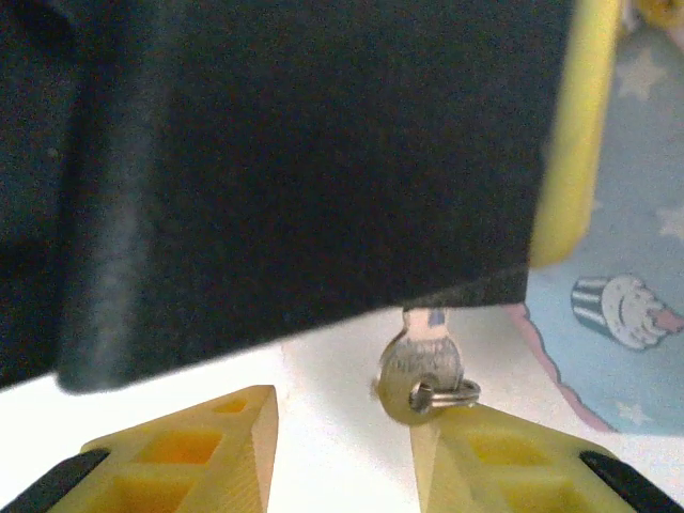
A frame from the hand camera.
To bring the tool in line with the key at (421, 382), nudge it right.
